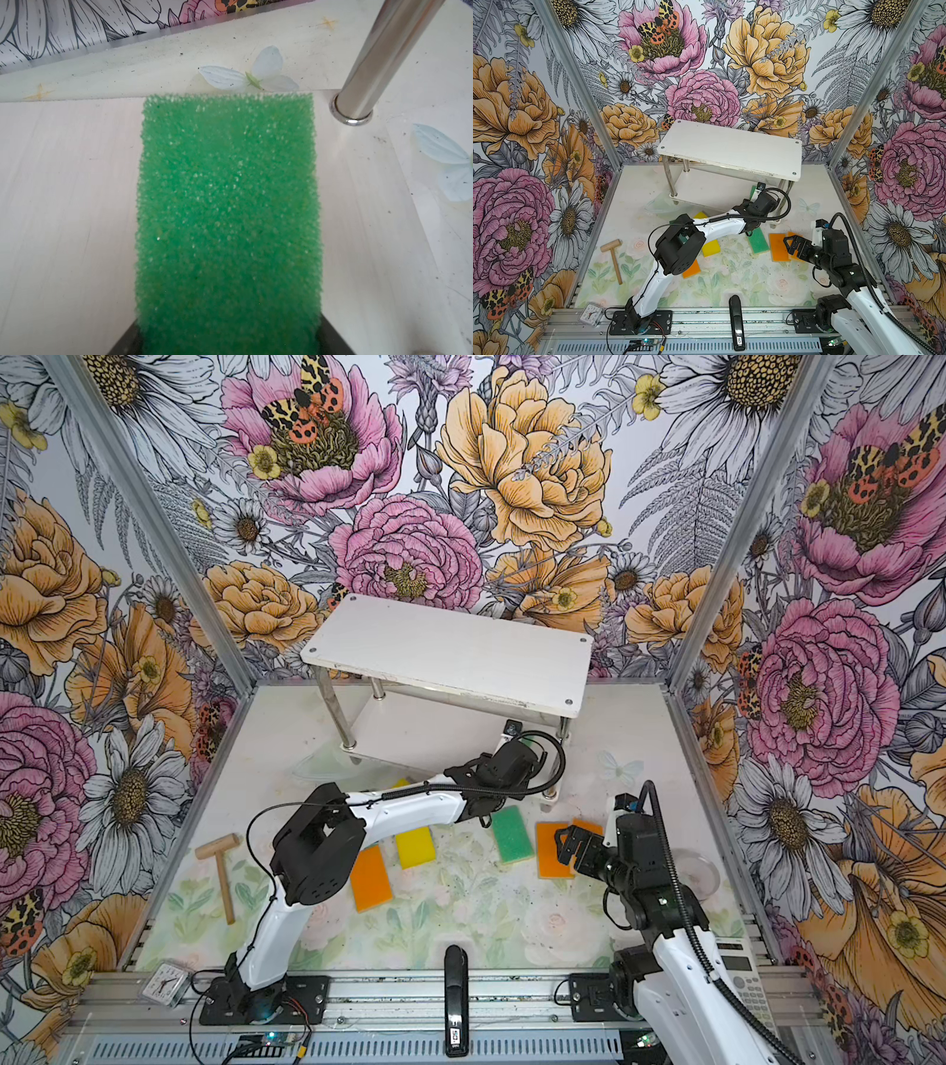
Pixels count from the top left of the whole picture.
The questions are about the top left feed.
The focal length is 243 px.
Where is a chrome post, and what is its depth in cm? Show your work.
Pixel: (377, 53)
Opposite edges: (370, 31), (408, 55)
Apparent size = √((408 − 370)² + (55 − 31)²) = 45 px
Physical size ≈ 2.4 cm
Distance from the camera = focal length × physical size / apparent size = 243 × 2.4 / 45 = 13.0 cm
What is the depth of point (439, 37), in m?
0.314
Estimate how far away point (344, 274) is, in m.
0.133
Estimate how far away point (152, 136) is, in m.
0.091
